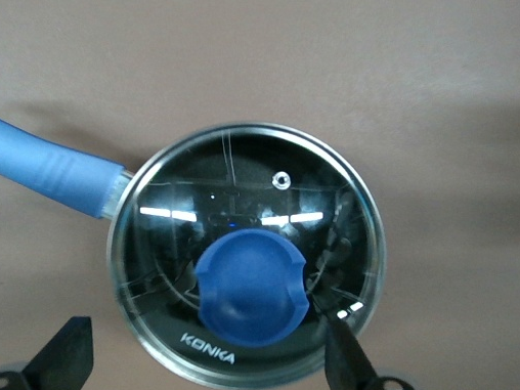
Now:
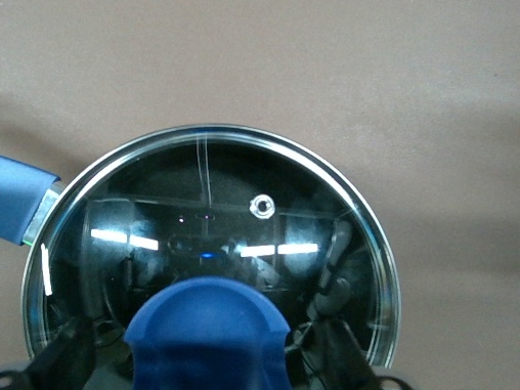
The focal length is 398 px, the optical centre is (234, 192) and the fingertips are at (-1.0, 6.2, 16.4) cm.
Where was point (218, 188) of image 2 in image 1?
[241, 170]
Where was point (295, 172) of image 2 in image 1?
[303, 155]
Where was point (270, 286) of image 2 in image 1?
[290, 238]
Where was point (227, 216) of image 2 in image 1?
[249, 192]
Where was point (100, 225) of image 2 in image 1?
[162, 200]
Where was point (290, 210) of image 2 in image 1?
[300, 185]
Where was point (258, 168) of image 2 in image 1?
[274, 152]
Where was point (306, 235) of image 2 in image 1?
[314, 206]
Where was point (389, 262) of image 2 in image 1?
[380, 223]
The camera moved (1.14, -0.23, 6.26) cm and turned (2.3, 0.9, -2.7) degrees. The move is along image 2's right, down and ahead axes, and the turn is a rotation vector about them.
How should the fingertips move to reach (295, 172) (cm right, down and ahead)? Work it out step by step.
In image 1: (303, 155)
Lens distortion: small
Corrected for the turn = (303, 155) rotated by (-2.3, -0.9, 2.7) degrees = (298, 174)
Disparity in x = 298 - 295 = 3 px, too small to triangulate
Depth: about 17.1 cm
Right of the camera = (x - centre x) * depth / focal length = (295 - 234) * 17.1 / 398 = 2.6 cm
Down from the camera = (y - centre y) * depth / focal length = (172 - 192) * 17.1 / 398 = -0.9 cm
Offset = (right, down, depth) - fingertips = (2.6, -0.9, 17.1) - (-1.0, 6.2, 16.4) = (3.6, -7.1, 0.7) cm
Between the fingers? no
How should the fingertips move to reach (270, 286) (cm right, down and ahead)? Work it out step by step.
In image 1: (290, 238)
Lens distortion: small
Corrected for the turn = (290, 238) rotated by (-2.3, -0.9, 2.7) degrees = (281, 257)
Disparity in y = 257 - 286 = -29 px
Pixels from centre = 257 - 192 = 65 px
Depth = (focal length * move down - pixels from centre * move ahead) / disparity = (398 * (-0.23) - 65 * 6.26) / (-29) = (-91.54 - 406.9) / (-29) = -498.44 / (-29) = 17.2 cm
Right of the camera = (x - centre x) * depth / focal length = (270 - 234) * 17.2 / 398 = 1.6 cm
Down from the camera = (y - centre y) * depth / focal length = (286 - 192) * 17.2 / 398 = 4.1 cm
Offset = (right, down, depth) - fingertips = (1.6, 4.1, 17.2) - (-1.0, 6.2, 16.4) = (2.6, -2.1, 0.8) cm
Between the fingers? no
